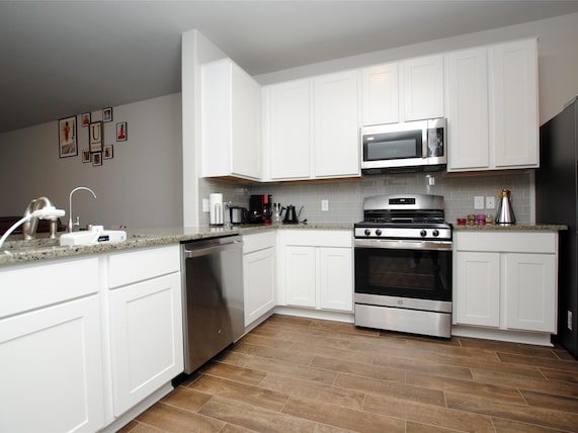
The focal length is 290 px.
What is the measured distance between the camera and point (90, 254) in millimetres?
1243

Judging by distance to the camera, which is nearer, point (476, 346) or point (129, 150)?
point (476, 346)

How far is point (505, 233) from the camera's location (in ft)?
7.25

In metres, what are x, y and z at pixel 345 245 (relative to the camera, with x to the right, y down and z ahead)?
(0.52, 0.26, 2.67)

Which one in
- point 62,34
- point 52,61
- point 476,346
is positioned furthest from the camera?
point 52,61

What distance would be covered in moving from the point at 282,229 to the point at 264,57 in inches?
75.0

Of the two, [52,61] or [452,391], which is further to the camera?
[52,61]

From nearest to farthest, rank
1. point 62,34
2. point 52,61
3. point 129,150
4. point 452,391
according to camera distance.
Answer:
point 452,391
point 62,34
point 52,61
point 129,150

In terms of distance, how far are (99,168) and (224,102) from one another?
3.25 m

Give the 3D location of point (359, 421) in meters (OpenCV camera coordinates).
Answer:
(0.35, 1.00, 1.42)

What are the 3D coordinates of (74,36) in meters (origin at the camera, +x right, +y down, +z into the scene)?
(-2.05, -1.72, 2.79)

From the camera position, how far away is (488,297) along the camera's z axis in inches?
89.1

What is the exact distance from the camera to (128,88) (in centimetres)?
395

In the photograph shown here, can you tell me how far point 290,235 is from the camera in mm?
2863

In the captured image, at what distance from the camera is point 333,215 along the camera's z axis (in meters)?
3.31

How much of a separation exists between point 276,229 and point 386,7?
2.12 metres

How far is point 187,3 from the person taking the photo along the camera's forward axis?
232 cm

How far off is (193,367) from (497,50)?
10.9 ft

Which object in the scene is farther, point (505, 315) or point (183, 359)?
point (505, 315)

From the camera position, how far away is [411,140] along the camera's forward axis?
2638 mm

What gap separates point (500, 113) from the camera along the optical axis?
2413 mm

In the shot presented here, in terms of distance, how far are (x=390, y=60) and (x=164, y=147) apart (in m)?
3.16

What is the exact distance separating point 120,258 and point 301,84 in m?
2.49
